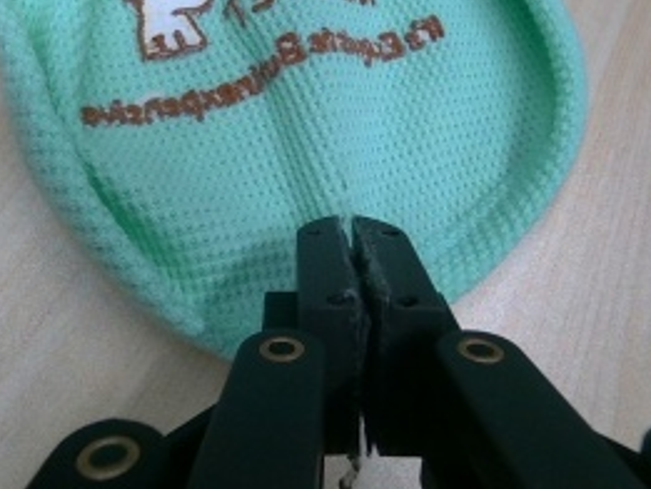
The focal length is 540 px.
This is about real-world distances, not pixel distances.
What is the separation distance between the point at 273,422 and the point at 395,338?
0.079ft

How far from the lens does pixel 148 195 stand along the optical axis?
9.7 cm

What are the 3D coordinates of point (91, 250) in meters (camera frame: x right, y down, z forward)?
(-0.042, 0.001, 0.095)

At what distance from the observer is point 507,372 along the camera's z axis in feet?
0.218

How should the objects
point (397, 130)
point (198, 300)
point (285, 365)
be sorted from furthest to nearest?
point (397, 130) > point (198, 300) > point (285, 365)

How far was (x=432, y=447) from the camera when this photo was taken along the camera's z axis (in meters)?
0.074

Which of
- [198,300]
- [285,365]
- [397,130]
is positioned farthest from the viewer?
[397,130]

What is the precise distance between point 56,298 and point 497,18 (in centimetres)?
12.1

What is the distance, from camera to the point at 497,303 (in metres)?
0.120

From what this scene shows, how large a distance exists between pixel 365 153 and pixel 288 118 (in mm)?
17

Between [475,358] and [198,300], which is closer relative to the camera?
[475,358]

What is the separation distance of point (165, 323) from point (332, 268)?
33 millimetres

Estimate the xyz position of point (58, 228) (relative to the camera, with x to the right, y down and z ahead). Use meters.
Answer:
(-0.052, -0.003, 0.102)

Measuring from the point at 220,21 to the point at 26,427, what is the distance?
3.51 inches

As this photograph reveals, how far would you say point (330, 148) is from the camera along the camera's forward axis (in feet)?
0.341

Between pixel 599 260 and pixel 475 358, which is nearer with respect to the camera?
pixel 475 358

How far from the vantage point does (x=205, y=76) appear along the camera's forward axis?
107 millimetres

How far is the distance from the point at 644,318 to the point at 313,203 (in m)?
0.087

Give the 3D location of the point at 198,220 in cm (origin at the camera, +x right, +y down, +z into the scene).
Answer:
(-2.3, -0.4, 9.7)

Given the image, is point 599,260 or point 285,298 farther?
point 599,260

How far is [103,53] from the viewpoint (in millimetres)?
104

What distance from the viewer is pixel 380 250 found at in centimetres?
8.9

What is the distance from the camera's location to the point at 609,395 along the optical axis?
0.124 m
